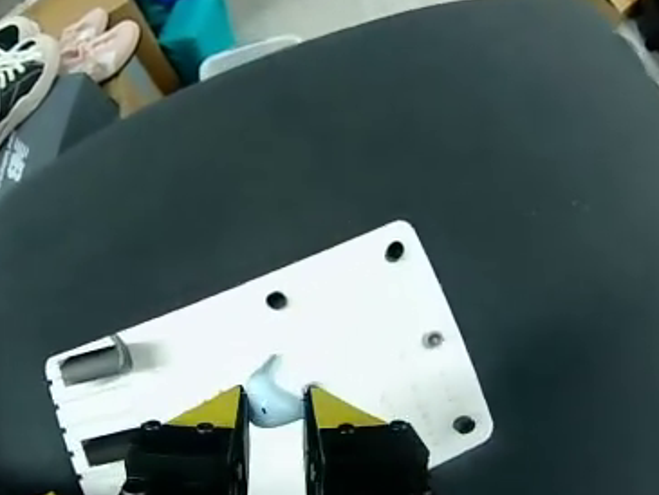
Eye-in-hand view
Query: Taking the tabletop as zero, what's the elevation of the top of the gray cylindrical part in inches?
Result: Approx. 1.4 inches.
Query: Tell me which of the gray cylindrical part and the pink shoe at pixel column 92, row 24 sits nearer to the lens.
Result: The gray cylindrical part.
